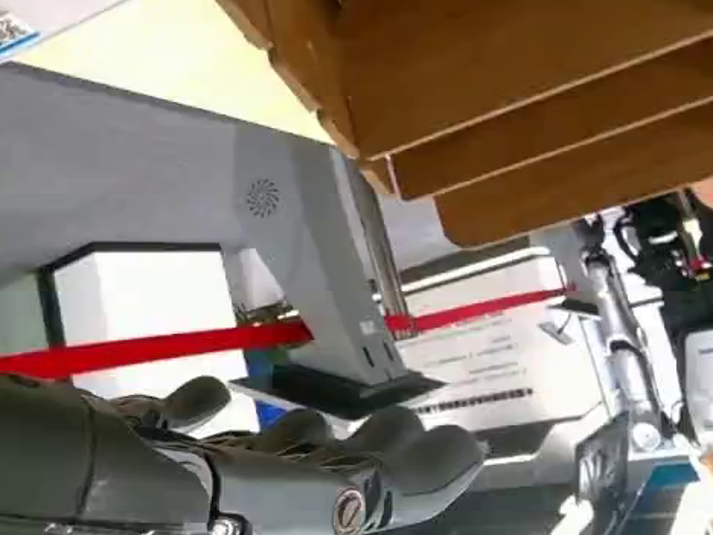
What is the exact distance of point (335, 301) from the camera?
1.43 metres

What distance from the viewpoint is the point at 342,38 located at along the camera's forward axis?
20.5cm

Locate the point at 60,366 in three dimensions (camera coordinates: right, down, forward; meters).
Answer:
(-0.486, 0.163, 1.044)

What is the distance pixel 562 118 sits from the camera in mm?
199

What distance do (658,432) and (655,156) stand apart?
6.484 feet

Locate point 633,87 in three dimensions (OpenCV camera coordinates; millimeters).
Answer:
(78, -51, 192)

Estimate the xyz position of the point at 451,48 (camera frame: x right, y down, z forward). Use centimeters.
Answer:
(2.7, -6.3, 18.9)

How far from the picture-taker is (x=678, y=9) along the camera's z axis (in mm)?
166

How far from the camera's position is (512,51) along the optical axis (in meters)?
0.18

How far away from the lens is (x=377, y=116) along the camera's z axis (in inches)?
7.76

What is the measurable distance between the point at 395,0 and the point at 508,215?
0.08 metres

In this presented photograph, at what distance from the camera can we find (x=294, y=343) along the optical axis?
1483 mm

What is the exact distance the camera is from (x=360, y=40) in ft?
0.66

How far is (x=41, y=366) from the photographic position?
41.03 inches
